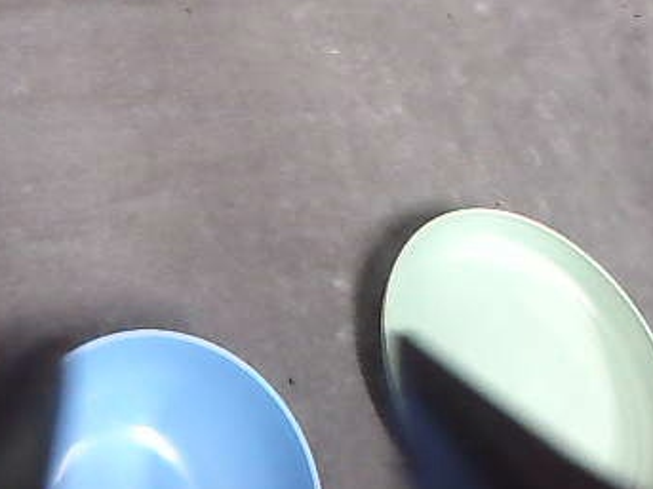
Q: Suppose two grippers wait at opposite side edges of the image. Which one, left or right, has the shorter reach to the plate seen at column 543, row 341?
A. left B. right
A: B
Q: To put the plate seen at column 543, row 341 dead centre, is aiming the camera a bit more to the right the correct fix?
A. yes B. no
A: A
